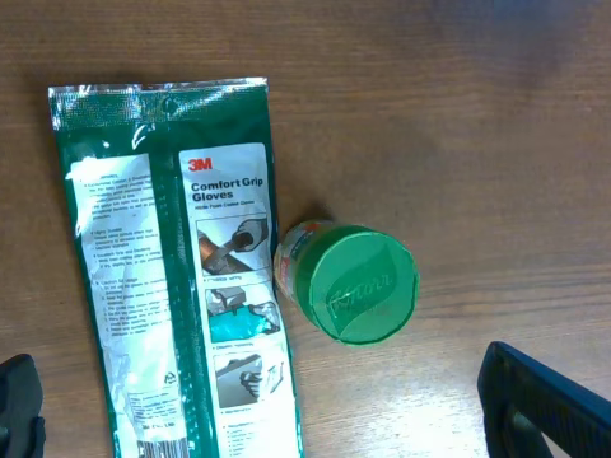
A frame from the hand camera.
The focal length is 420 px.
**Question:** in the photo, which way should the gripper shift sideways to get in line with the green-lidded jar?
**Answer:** Right.

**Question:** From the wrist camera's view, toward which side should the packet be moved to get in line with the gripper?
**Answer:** Right.

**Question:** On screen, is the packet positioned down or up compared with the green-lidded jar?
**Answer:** Up.

